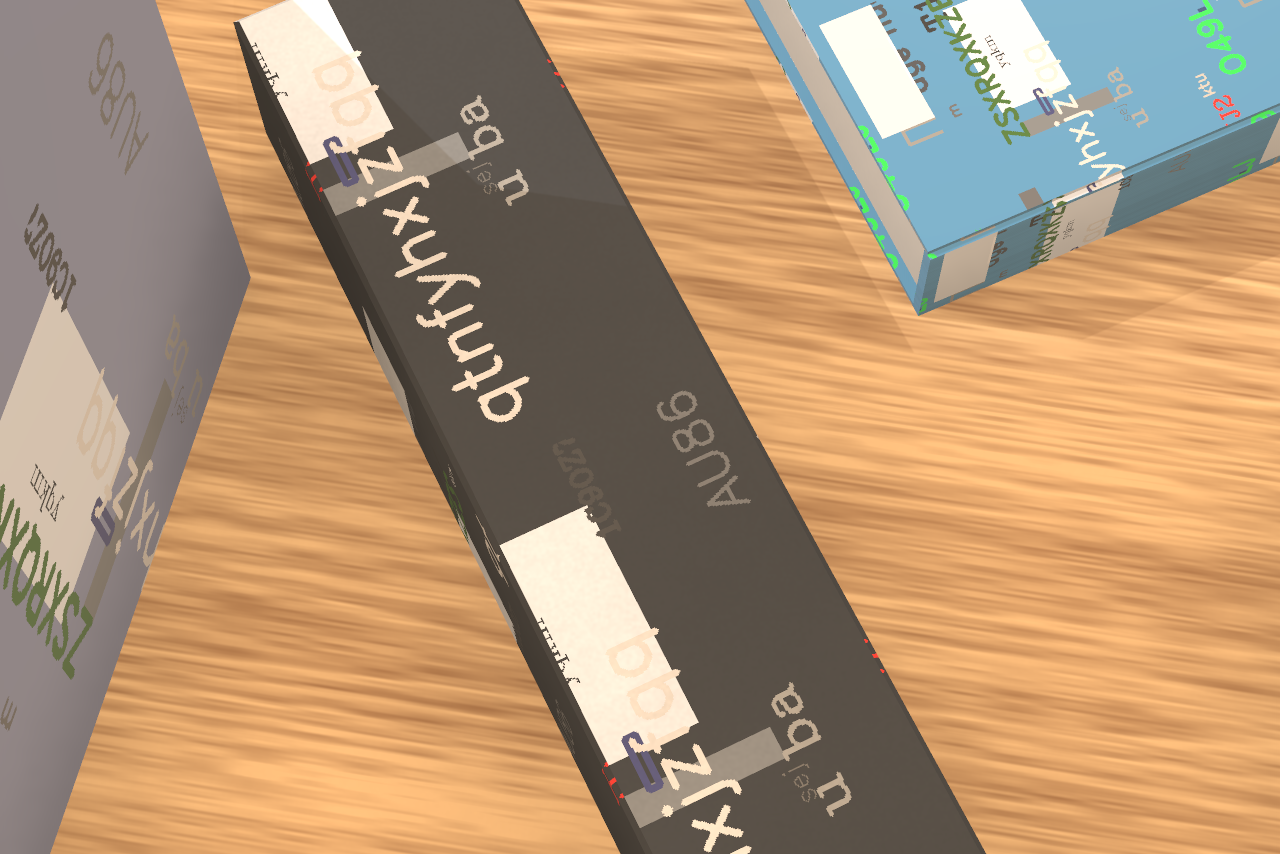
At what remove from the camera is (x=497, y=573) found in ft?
1.213

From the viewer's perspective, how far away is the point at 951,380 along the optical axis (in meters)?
0.406

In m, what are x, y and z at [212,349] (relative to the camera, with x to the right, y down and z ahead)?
(-0.067, -0.012, 0.401)

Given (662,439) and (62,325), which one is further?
(662,439)

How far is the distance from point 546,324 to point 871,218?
0.233 feet

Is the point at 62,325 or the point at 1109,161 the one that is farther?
the point at 1109,161

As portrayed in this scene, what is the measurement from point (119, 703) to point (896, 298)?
0.451ft

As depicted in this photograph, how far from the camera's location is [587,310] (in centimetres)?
37.1

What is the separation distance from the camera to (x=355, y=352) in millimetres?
409

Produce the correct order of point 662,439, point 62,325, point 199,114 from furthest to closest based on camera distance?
1. point 199,114
2. point 662,439
3. point 62,325

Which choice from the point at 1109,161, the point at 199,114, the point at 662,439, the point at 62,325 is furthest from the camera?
the point at 199,114

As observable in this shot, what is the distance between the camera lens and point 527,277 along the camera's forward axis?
373 mm

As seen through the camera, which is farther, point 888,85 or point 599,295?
point 888,85

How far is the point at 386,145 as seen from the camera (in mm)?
382

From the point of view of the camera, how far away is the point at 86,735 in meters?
0.382

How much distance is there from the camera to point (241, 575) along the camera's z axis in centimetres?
39.5

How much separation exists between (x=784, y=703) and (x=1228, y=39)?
13.5 centimetres

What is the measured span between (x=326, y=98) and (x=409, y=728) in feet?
0.313

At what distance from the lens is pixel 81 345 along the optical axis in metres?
0.339

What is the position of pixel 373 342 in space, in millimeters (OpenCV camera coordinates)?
(-42, -13, 401)

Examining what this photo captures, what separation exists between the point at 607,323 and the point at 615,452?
0.066 ft

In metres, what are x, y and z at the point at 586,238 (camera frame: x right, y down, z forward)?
(-0.008, -0.028, 0.376)

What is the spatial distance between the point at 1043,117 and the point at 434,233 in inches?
3.86
